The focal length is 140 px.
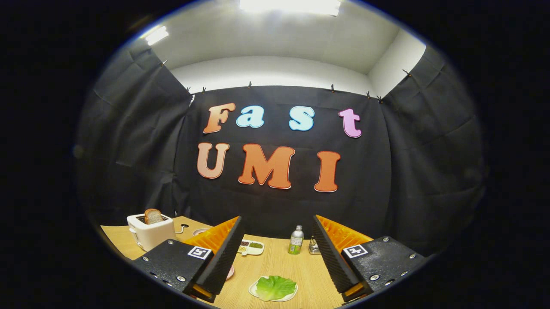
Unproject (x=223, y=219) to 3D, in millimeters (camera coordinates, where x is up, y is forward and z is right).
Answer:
(-524, 932, -426)

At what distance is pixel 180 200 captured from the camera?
3.310 feet

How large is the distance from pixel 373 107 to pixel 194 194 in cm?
178.1

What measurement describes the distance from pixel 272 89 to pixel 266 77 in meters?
0.640

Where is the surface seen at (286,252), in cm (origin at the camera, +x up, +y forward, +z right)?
(-53.7, 56.1, 3.8)

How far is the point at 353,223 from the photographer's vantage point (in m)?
0.768

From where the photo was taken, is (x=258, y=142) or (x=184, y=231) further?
(x=258, y=142)

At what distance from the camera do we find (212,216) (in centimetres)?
95.8

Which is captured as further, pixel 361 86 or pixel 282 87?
pixel 361 86

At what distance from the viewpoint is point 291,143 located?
0.961 meters

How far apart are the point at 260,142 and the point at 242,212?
590 mm

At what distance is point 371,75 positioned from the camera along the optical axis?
61.58 inches

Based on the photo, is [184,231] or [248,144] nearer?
[184,231]

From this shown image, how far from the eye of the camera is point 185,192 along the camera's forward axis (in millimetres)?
1050

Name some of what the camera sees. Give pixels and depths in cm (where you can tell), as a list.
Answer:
- small clear jar (314, 246)
- divided dish (253, 246): 58.4 cm
- pinkish plate (231, 271)
- green bottle (295, 240): 54.4 cm
- toaster (150, 232)
- table (279, 262): 46.4 cm

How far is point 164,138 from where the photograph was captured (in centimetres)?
100.2

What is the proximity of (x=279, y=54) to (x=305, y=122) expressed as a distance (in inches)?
73.32

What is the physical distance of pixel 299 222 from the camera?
2.736 ft
